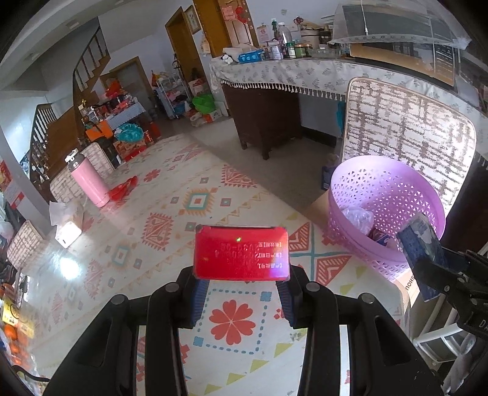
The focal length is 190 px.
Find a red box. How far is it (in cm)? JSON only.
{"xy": [227, 253], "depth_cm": 7.1}
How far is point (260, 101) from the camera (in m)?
1.337
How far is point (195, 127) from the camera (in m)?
2.836
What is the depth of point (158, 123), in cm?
344.5
